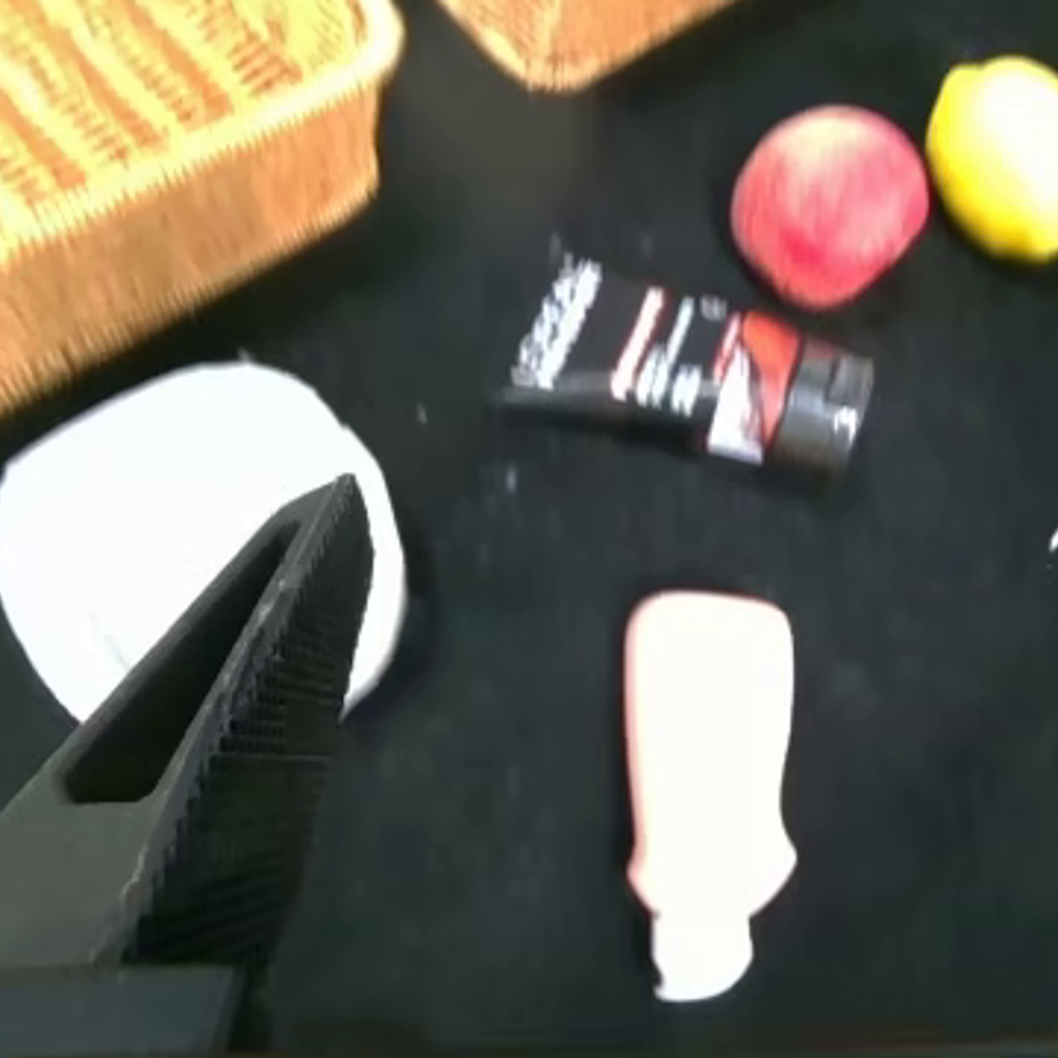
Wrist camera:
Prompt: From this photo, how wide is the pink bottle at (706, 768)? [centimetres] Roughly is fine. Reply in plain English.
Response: The real-world width of the pink bottle at (706, 768) is close to 5 centimetres.

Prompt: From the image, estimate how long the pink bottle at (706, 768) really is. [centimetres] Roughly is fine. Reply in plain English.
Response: The real-world length of the pink bottle at (706, 768) comes to approximately 11 centimetres.

